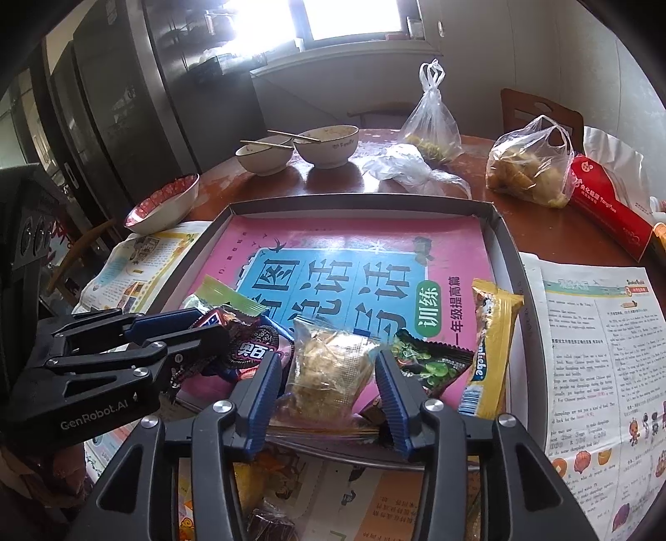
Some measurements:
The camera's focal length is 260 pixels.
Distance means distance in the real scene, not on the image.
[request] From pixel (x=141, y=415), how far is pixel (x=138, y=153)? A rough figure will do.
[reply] approximately 108 cm
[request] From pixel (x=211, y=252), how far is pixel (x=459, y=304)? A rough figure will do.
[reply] approximately 26 cm
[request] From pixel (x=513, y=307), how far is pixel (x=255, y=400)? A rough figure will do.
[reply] approximately 15 cm
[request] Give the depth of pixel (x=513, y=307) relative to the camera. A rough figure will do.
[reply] approximately 13 cm
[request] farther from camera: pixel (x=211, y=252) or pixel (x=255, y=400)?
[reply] pixel (x=211, y=252)
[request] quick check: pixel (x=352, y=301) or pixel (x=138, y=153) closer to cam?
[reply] pixel (x=352, y=301)
